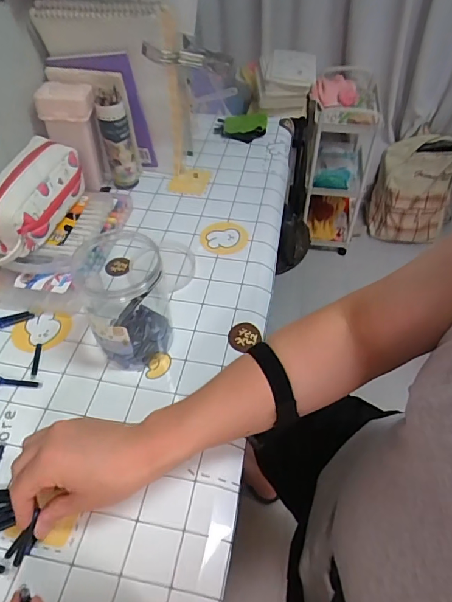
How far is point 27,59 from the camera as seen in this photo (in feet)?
2.232

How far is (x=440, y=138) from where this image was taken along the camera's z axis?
68.42 inches

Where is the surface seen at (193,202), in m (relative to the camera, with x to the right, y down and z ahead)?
(-0.061, -0.183, 0.798)

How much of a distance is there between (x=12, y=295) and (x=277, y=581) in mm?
920

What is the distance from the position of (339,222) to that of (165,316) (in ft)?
4.711

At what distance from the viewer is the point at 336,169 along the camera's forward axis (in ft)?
5.390

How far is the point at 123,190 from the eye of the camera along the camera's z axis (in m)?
0.819

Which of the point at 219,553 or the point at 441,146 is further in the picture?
the point at 441,146

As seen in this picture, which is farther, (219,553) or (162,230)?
(162,230)

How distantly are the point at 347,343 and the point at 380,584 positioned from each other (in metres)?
0.202

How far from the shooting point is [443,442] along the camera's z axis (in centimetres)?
29.8

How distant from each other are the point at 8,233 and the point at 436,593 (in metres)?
0.613

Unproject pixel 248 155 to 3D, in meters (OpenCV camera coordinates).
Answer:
(0.047, -0.308, 0.910)

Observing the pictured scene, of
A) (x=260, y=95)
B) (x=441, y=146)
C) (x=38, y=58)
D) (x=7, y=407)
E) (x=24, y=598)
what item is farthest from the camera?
(x=441, y=146)

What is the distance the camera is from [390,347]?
41.0 cm

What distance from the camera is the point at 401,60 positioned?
1.744m

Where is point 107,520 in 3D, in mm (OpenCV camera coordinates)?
(-120, 223, 437)

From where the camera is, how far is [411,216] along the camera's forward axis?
1799mm

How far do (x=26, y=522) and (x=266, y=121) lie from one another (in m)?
0.879

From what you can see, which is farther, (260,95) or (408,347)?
(260,95)

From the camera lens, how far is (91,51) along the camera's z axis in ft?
2.293

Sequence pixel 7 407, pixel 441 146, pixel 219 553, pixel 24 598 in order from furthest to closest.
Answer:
1. pixel 441 146
2. pixel 7 407
3. pixel 219 553
4. pixel 24 598

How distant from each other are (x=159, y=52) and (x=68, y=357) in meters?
0.510
